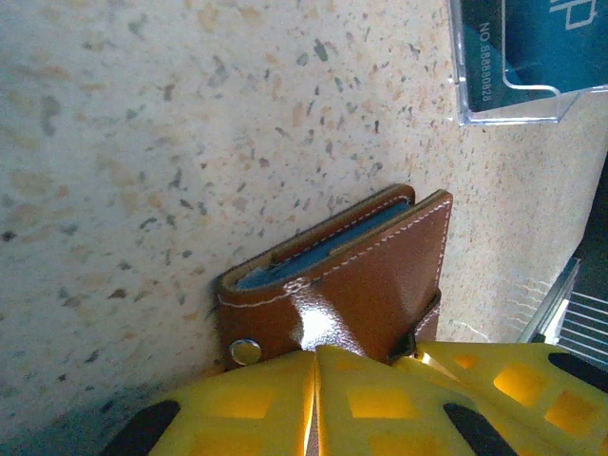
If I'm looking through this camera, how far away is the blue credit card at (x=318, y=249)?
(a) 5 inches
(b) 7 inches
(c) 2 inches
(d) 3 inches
d

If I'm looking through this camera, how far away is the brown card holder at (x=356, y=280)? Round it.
3 inches

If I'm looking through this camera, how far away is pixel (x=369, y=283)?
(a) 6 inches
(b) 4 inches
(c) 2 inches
b

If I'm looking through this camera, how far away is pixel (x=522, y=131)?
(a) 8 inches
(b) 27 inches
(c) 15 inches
a

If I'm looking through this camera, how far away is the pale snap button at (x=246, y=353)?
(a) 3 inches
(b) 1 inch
a

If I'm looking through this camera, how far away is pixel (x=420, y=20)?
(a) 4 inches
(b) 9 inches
a

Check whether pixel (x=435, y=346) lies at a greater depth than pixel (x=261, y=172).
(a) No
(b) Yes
b

